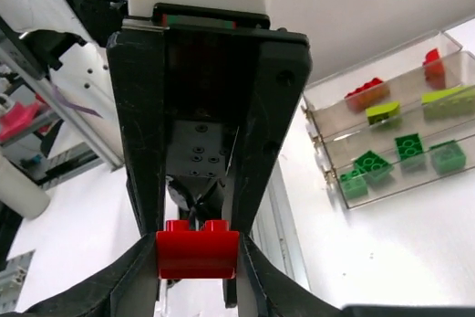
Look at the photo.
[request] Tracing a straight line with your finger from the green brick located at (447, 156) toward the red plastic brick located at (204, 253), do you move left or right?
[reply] left
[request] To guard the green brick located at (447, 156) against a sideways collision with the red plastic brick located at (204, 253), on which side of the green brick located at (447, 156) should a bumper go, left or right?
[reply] left
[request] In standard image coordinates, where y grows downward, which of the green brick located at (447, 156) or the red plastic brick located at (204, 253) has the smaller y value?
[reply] the green brick
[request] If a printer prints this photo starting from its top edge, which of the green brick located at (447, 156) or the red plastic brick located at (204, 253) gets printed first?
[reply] the green brick
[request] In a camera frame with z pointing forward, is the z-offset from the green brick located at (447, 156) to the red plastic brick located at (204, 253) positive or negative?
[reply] negative
